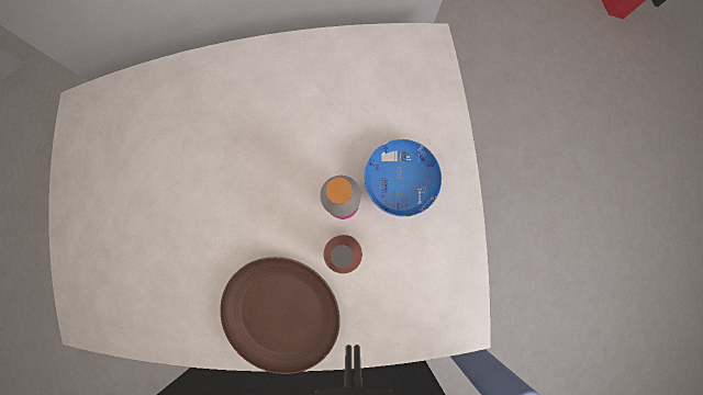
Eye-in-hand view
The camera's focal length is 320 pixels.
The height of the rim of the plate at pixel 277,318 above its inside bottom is 25 millimeters.
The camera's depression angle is 84 degrees.
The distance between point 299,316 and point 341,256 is 181 millimeters.
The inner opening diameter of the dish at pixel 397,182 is 122 millimeters.
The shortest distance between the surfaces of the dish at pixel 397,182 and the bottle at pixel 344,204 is 15 millimeters.
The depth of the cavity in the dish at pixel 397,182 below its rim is 31 millimeters.
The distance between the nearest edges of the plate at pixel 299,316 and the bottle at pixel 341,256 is 26 millimeters.
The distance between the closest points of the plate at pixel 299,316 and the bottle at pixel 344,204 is 89 millimeters.
